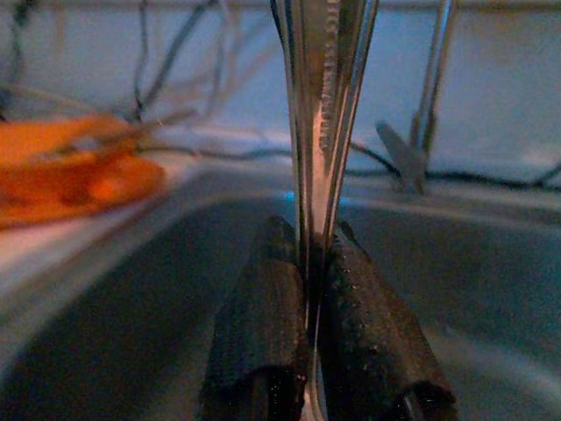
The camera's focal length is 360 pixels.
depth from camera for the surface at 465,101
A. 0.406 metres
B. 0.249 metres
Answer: A.
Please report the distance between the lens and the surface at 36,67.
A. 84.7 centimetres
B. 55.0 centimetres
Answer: B.
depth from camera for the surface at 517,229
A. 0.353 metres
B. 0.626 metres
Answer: A.
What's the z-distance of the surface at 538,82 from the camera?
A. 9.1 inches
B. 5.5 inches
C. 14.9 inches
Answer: C.
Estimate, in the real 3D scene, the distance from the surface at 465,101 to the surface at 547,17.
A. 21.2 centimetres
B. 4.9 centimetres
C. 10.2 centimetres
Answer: C.
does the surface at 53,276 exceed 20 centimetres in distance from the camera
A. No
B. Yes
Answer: B.
